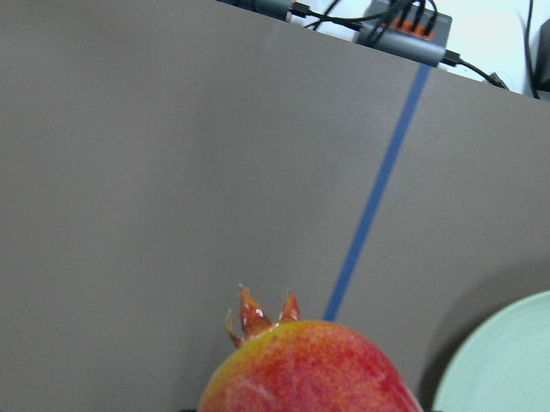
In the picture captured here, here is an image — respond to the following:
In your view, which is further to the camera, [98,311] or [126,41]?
[126,41]

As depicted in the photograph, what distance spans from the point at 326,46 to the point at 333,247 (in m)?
0.176

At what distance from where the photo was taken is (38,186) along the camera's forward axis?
1.126 feet

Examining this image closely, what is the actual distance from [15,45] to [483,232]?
1.450ft

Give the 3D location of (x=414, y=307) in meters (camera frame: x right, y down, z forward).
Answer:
(0.114, 0.084, 0.323)

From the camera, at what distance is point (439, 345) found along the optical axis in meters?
0.319

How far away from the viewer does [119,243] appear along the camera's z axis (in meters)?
0.336

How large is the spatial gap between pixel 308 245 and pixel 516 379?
0.631ft

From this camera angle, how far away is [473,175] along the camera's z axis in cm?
33.2

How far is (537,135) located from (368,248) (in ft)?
0.569

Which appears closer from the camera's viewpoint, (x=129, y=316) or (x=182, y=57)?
(x=129, y=316)

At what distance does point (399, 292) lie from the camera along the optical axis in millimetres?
325

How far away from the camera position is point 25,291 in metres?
0.334

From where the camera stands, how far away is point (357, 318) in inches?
12.73

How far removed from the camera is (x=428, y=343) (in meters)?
0.319

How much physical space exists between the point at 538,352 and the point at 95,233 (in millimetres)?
372

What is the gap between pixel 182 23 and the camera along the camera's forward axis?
35.5cm

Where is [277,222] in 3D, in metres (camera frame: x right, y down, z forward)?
(0.002, 0.015, 0.334)

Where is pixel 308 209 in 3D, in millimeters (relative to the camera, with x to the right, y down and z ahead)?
(28, 5, 334)

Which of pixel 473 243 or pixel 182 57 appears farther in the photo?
pixel 182 57

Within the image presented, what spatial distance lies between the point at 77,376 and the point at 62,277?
82 mm
